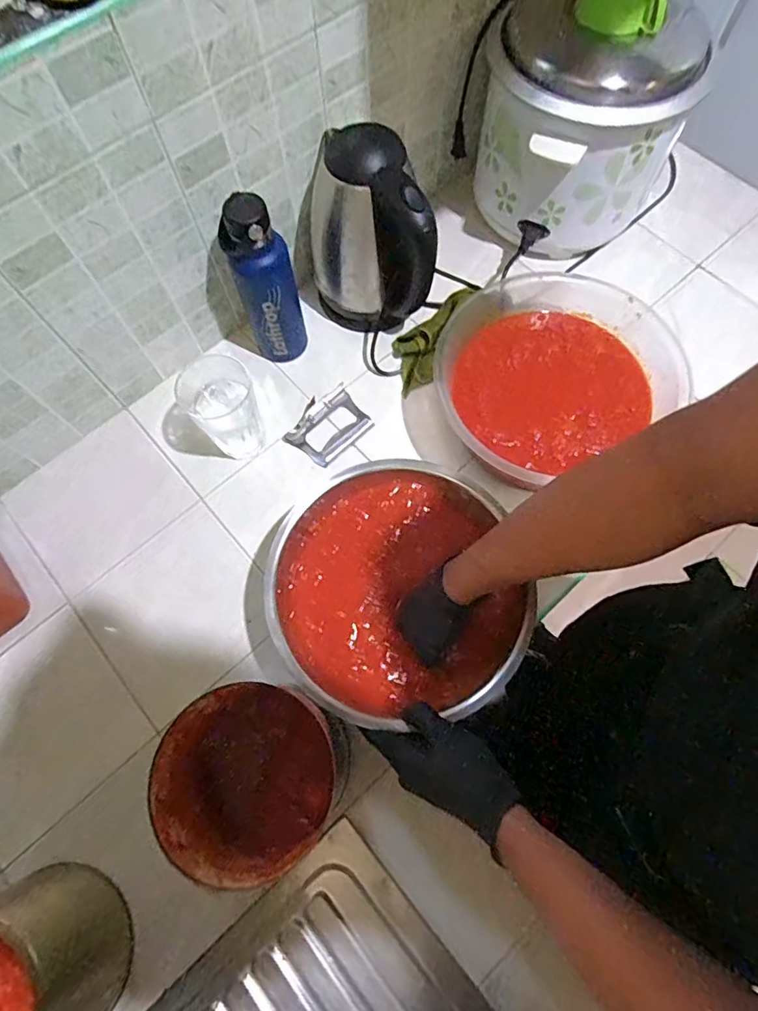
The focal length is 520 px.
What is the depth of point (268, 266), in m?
0.624
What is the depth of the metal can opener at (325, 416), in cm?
70.9
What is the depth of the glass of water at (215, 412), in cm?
66.5
